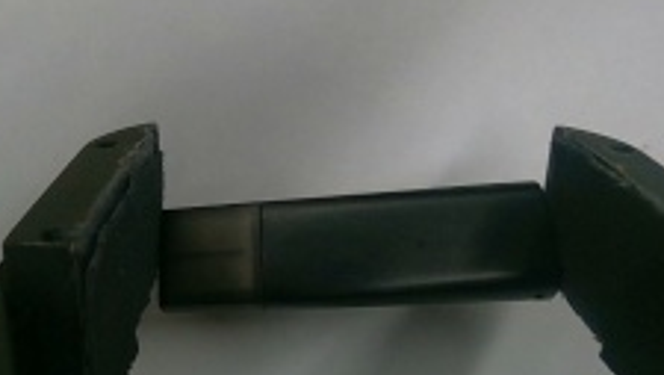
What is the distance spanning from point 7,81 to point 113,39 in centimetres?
2.4

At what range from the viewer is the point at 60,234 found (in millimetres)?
67

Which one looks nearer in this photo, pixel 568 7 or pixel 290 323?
pixel 290 323

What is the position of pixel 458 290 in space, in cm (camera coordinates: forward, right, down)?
(8.5, 1.6, 1.3)

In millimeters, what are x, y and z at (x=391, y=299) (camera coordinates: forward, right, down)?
(85, 7, 14)

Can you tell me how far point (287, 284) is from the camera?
0.083m

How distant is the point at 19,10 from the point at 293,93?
0.067m

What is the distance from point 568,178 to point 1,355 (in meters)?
0.071

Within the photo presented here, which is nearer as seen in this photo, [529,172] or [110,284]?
[110,284]

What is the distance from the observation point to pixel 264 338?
0.378 feet

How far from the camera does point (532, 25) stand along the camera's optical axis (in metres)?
0.150

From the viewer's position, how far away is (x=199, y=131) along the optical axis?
13.1cm

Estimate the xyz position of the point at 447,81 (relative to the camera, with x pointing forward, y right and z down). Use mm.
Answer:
(142, 25, -24)

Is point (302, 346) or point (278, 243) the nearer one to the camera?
point (278, 243)

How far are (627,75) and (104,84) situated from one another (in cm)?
11.6

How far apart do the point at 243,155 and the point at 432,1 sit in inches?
2.38

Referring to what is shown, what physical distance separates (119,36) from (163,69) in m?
0.014

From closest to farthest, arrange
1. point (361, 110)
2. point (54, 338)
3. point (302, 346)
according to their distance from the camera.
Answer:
point (54, 338)
point (302, 346)
point (361, 110)

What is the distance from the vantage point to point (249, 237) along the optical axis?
84 millimetres

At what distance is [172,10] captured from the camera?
5.67 inches

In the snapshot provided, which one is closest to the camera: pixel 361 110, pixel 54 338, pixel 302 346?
pixel 54 338

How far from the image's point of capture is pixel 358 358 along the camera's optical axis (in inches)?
4.53

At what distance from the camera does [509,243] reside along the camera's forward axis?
0.283ft
